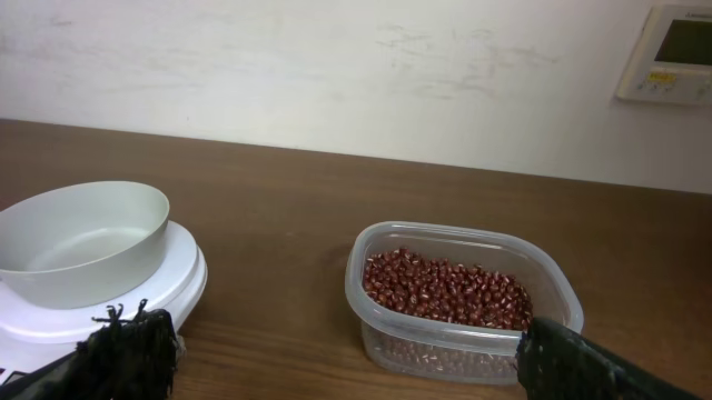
<question>left or right to line up w/ the scale at column 42, row 332?</question>
<answer>left</answer>
<question>Give the along-axis distance from the fingertip plane to the bowl at column 82, row 245. Use cm. Leave out the unit.</question>
<answer>19.1</answer>
<question>The bowl at column 82, row 245 sits on which side of the fingers, left or right?</question>
<answer>left</answer>
<question>how far do the fingers have to go forward to get to the scale at column 42, row 332
Use cm. Leave out the unit.</question>
<answer>10.7</answer>
<question>In the image, to point at the scale at column 42, row 332, up or down for the end effector?</question>
<answer>down</answer>
